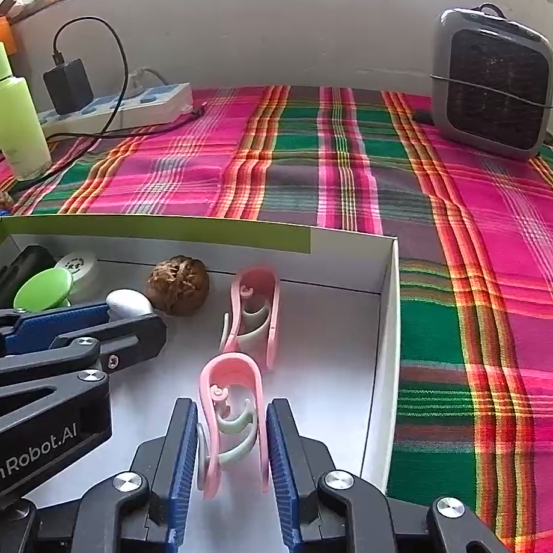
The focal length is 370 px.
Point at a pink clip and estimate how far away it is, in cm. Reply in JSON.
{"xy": [230, 419], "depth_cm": 11.8}
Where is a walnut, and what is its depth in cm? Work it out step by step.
Pixel: (180, 285)
Edge pixels: (147, 284), (210, 287)
Apparent size = sqrt((210 - 147)^2 + (287 - 284)^2) = 63 px
True size ≈ 2.9 cm
Distance = focal length * true size / apparent size = 370 * 2.9 / 63 = 17.0 cm
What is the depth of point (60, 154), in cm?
36.1
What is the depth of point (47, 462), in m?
0.07
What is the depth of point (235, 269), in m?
0.18
